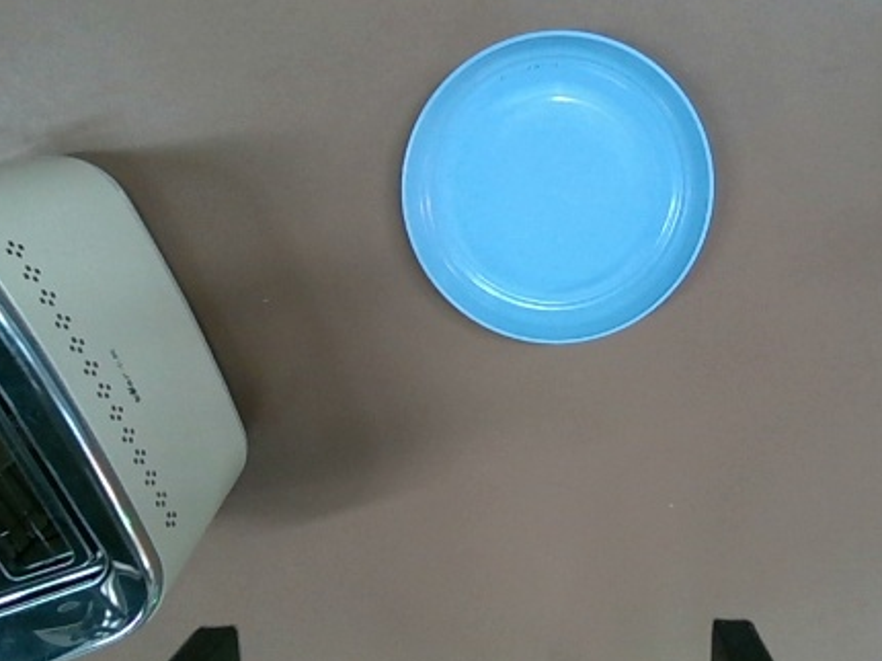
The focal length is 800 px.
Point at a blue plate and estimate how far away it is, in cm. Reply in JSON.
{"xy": [558, 154], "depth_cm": 51.2}
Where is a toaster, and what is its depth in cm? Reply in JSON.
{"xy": [44, 374], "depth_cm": 36.6}
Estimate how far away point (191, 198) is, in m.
0.515
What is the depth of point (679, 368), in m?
0.574
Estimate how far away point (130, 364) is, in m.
0.432
